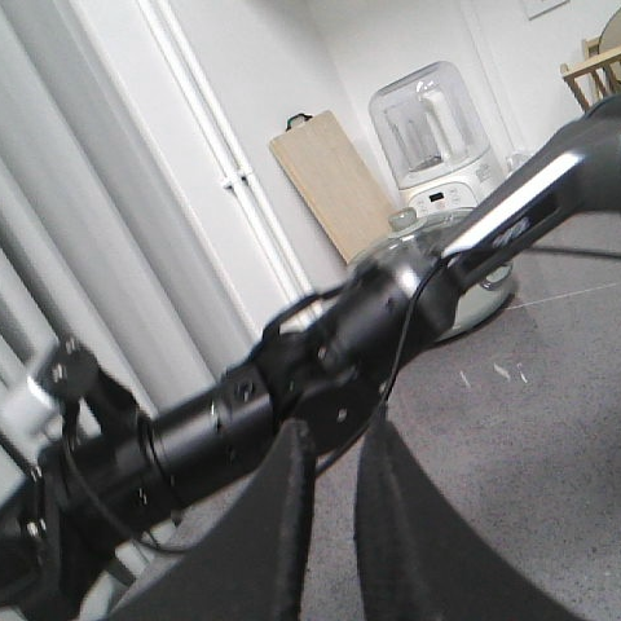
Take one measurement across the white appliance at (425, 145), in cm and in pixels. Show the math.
Real size ≈ 20.4 cm
Edge pixels: (389, 161), (480, 122)
Size in pixels = √((480 - 389)² + (161 - 122)²) = 99 px
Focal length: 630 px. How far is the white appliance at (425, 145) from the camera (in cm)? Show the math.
Distance from the camera = focal length · real size / size in pixels = 630 · 20.4 / 99 = 129.8 cm
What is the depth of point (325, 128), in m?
1.363
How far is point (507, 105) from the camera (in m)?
1.409
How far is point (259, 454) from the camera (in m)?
0.357
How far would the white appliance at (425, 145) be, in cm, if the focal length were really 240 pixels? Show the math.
Distance from the camera = focal length · real size / size in pixels = 240 · 20.4 / 99 = 49.5 cm
